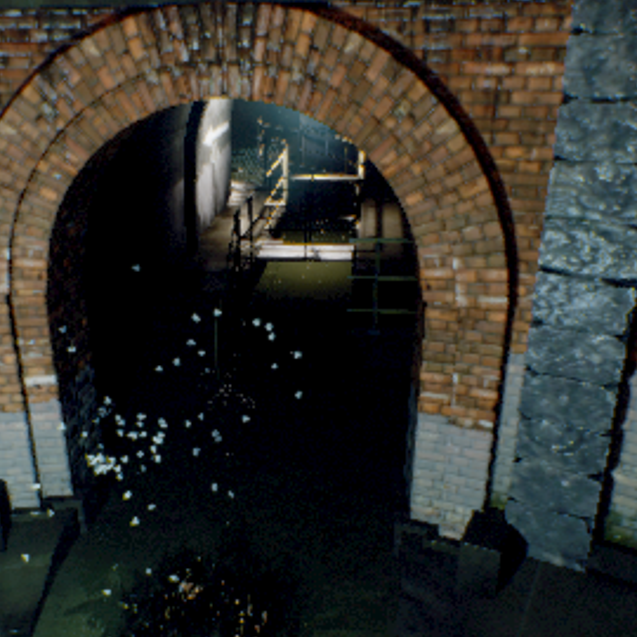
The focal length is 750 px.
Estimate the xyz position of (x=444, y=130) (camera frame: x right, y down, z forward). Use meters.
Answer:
(0.87, -1.31, 5.58)

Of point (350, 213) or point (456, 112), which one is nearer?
point (456, 112)

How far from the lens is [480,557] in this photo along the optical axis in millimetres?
6020

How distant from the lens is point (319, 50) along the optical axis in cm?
561

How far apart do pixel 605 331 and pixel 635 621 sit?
225 centimetres

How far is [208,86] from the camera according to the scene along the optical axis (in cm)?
592

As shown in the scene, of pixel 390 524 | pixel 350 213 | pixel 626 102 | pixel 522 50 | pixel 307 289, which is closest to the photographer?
pixel 626 102

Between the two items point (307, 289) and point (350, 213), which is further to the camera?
point (350, 213)

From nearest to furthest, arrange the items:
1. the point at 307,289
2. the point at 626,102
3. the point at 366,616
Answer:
the point at 626,102 → the point at 366,616 → the point at 307,289

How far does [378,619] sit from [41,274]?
13.4 ft

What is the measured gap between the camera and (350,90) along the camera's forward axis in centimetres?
567

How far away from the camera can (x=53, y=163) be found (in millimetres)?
6047

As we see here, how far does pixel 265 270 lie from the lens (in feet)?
52.4

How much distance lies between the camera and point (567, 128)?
5.25m

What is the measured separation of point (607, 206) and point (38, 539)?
17.7 feet

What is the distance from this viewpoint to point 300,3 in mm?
5656

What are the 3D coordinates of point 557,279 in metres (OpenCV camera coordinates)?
(1.67, -0.25, 5.55)

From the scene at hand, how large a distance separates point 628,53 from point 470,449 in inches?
122

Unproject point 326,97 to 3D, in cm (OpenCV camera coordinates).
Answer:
(3, -164, 585)

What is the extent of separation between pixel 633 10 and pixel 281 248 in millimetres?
9983

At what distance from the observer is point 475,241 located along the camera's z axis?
18.9 feet

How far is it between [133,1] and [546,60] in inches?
116

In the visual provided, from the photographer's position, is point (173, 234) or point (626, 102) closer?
point (626, 102)
